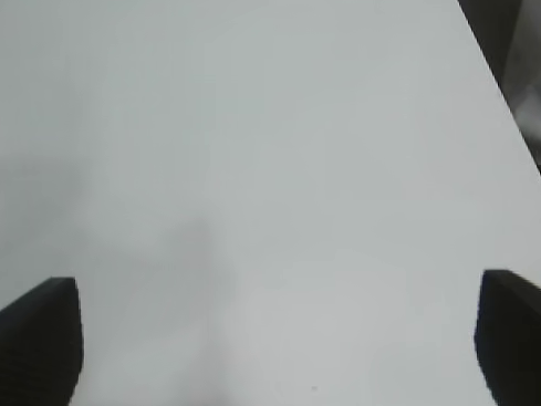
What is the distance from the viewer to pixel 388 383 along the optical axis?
0.33 meters

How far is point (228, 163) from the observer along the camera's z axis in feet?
1.39

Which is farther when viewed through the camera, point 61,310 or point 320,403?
point 320,403

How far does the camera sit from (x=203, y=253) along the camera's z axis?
37.9 cm

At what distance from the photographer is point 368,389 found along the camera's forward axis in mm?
328

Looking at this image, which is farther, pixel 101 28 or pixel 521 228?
pixel 101 28

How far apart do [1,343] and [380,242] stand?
0.31 m

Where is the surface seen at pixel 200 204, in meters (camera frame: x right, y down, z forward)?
(-0.049, 0.001, 0.403)

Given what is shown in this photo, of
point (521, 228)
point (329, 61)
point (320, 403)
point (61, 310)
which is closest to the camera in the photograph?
point (61, 310)

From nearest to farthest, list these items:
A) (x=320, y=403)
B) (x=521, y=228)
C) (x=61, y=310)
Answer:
(x=61, y=310) → (x=320, y=403) → (x=521, y=228)

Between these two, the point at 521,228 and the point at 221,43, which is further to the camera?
the point at 221,43

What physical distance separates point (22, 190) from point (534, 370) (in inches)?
15.07

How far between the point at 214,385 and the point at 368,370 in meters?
0.09

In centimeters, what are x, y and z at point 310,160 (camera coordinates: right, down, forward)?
(3.0, -3.2, 42.5)

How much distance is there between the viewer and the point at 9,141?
43.8 cm

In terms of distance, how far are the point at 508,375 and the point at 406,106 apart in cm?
36.8

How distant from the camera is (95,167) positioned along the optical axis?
0.42 metres

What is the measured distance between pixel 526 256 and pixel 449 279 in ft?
0.18

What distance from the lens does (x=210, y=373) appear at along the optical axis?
334 millimetres

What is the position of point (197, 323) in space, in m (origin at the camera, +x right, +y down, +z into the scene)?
(-0.044, 0.073, 0.351)

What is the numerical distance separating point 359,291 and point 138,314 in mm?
138

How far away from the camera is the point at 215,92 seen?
46.8 cm

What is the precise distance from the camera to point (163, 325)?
0.35 m
